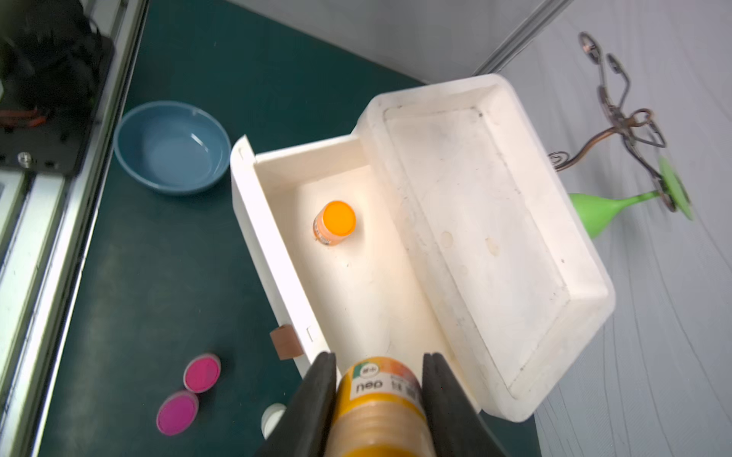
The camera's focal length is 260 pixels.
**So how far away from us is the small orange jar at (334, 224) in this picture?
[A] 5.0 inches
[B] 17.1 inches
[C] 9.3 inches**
C

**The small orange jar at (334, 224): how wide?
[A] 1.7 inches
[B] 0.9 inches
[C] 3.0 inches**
A

